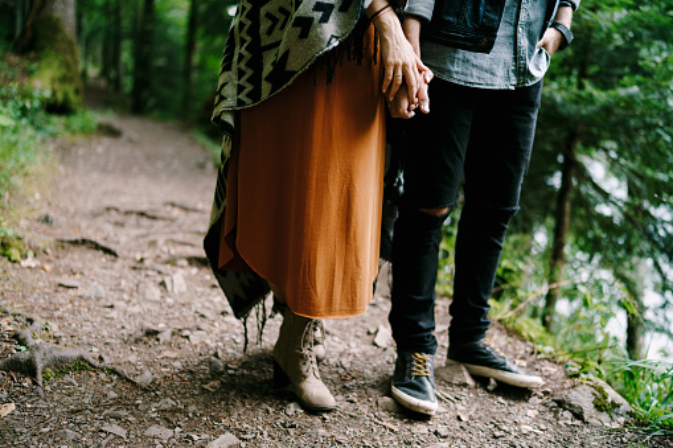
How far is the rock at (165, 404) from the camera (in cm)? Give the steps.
Edge pixels: (151, 407), (175, 402)
Real size ~ 8.5 cm
Size in pixels = sqrt((175 - 151)**2 + (407 - 402)**2) = 25 px
Focal length ~ 450 px
Distance from the camera = focal length * real size / size in pixels = 450 * 8.5 / 25 = 153.0 cm
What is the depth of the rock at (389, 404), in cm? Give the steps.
Edge pixels: (376, 401), (398, 407)
Real size ~ 8.4 cm
Size in pixels = sqrt((398 - 376)**2 + (407 - 401)**2) = 23 px
Distance from the camera = focal length * real size / size in pixels = 450 * 8.4 / 23 = 164.3 cm
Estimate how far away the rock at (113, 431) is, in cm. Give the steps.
Edge pixels: (100, 427), (126, 436)
Real size ~ 8.4 cm
Size in pixels = sqrt((126 - 100)**2 + (436 - 427)**2) = 28 px
Distance from the camera = focal length * real size / size in pixels = 450 * 8.4 / 28 = 135.0 cm
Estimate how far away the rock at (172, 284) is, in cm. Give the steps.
Edge pixels: (161, 282), (186, 282)
Real size ~ 14.5 cm
Size in pixels = 186 - 161 = 25 px
Distance from the camera = focal length * real size / size in pixels = 450 * 14.5 / 25 = 261.0 cm
